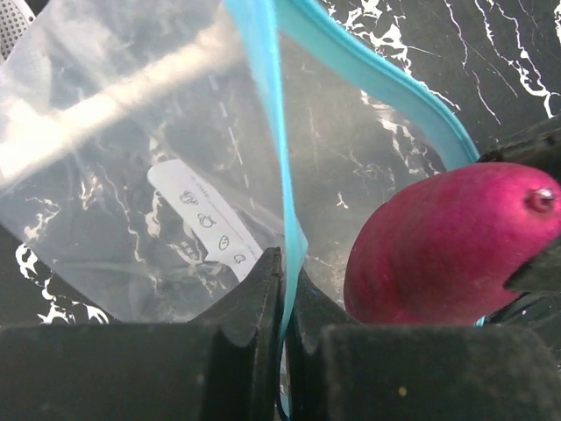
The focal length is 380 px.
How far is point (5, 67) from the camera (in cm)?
27.4
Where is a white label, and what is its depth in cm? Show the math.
Pixel: (188, 192)
Endpoints: (192, 227), (226, 202)
Size in pixels = √((226 - 192)² + (227 - 202)²) = 42 px
Physical size ≈ 3.5 cm
Distance = focal length · physical size / size in pixels = 380 · 3.5 / 42 = 31.7 cm
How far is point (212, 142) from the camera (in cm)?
32.3
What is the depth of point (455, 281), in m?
0.088
